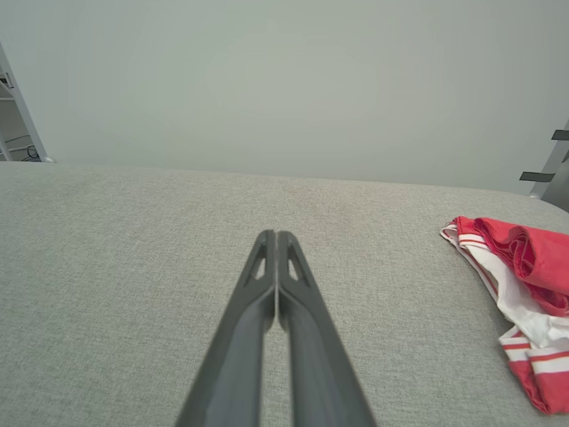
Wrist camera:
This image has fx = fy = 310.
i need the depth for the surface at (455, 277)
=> 29.8 centimeters.
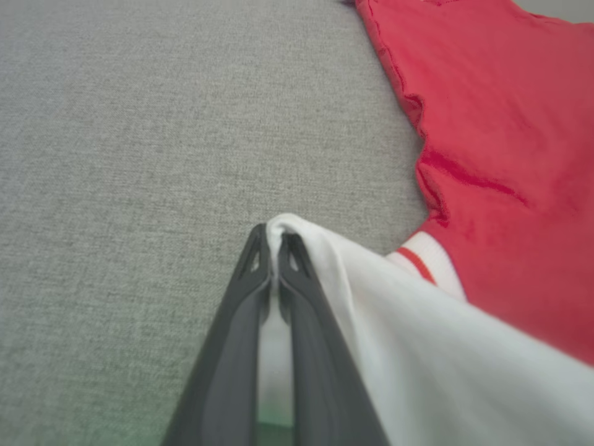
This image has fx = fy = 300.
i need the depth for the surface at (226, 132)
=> 13.9 centimeters.
